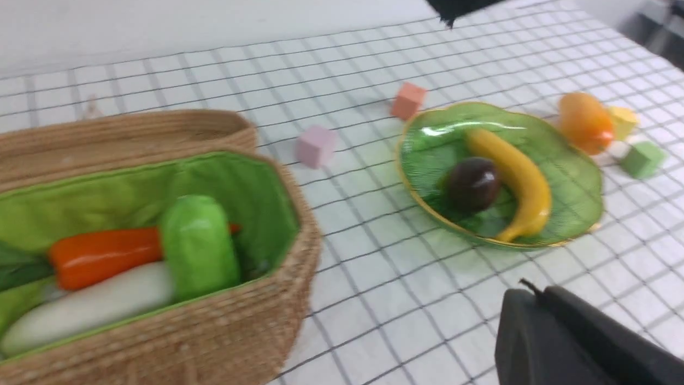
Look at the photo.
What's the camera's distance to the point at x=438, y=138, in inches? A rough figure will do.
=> Estimated at 26 in.
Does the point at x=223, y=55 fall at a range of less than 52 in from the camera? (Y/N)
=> Y
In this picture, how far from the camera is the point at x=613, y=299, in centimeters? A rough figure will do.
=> It's roughly 52 cm from the lens.
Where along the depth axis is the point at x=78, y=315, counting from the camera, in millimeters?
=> The point at x=78, y=315 sits about 357 mm away.
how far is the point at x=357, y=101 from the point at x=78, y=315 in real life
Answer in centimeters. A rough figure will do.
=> The distance is about 49 cm.
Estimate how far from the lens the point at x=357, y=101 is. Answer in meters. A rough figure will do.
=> 0.73 m or so.
